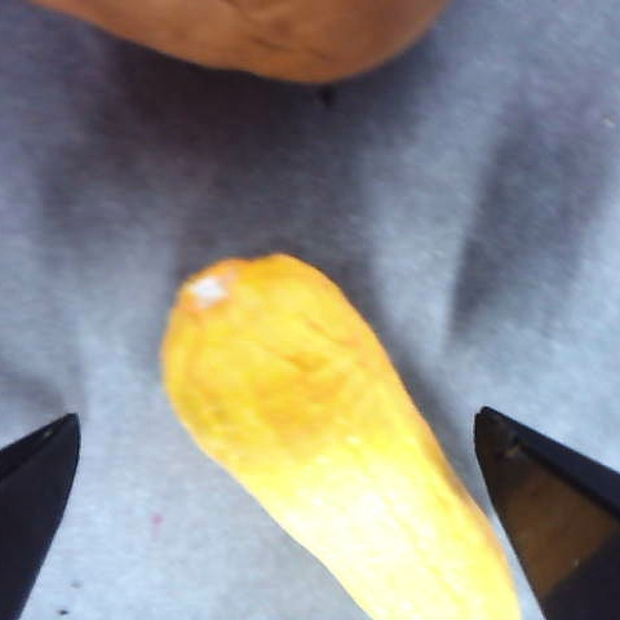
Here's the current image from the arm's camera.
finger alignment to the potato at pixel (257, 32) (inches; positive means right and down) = (-0.1, -3.1)
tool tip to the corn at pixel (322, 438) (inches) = 1.2
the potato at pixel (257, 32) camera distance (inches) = 3.3
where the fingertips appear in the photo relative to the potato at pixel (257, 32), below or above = below
